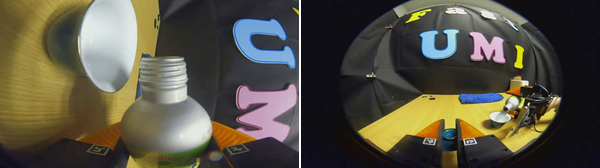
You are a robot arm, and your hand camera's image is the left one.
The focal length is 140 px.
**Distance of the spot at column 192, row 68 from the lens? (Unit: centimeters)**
52.5 centimeters or so.

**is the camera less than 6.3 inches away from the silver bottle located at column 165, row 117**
yes

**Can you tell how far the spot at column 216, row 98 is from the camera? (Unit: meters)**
Around 0.479 meters.

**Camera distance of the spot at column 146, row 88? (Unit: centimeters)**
Close to 8.6 centimeters.

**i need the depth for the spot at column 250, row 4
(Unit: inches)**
Around 13.6 inches.

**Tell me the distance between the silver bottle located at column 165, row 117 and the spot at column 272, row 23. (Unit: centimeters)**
It's about 65.6 centimeters.

